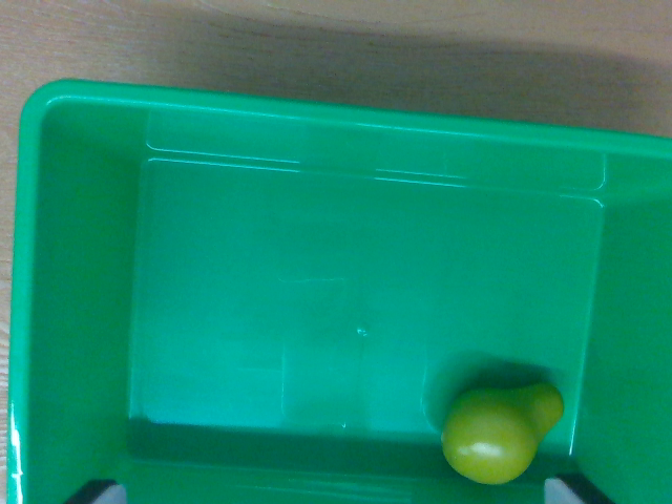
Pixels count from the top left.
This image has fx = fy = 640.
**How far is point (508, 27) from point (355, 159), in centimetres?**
14.9 centimetres

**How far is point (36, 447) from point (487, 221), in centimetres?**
32.8 centimetres

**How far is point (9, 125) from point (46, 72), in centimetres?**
4.5 centimetres

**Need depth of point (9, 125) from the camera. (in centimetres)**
45.1 centimetres

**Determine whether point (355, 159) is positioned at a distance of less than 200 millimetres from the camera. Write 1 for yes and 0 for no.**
0

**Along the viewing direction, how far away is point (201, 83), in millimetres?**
453 millimetres

